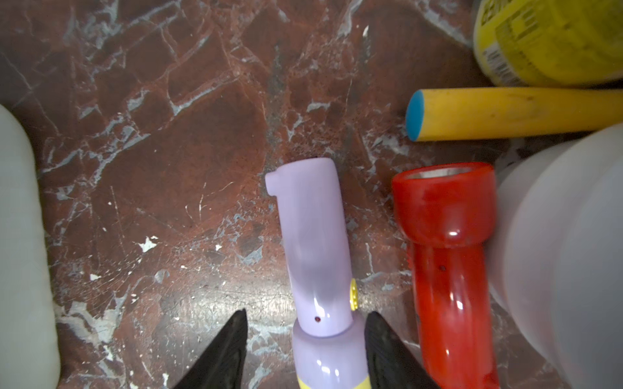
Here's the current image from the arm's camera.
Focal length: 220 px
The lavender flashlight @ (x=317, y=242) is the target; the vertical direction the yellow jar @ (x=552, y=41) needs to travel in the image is down.
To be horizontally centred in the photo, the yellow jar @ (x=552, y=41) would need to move left.
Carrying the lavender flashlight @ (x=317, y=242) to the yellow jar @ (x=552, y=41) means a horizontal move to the right in the frame.
